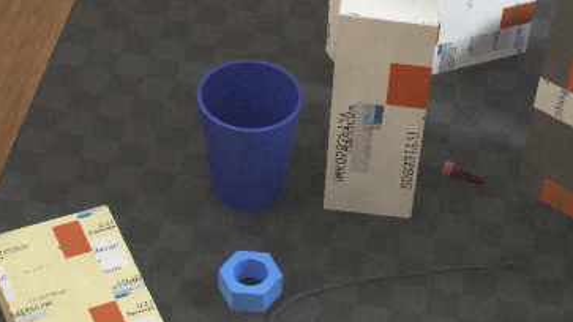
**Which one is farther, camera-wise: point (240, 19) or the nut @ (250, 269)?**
point (240, 19)

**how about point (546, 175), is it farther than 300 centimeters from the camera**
No

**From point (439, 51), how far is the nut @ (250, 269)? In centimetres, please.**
27.1

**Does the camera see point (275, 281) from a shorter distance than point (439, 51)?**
Yes

